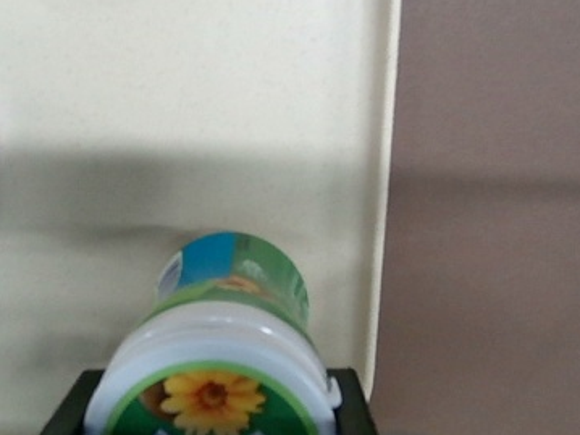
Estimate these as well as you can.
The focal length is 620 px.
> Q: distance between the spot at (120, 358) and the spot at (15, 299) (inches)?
4.5 inches.
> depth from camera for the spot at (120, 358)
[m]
0.131 metres.
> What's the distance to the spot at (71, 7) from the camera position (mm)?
199 millimetres.
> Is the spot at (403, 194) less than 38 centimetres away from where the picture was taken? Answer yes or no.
Yes.
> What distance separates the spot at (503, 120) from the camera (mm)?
221 millimetres.
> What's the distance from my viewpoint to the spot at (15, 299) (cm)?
22.6 centimetres.
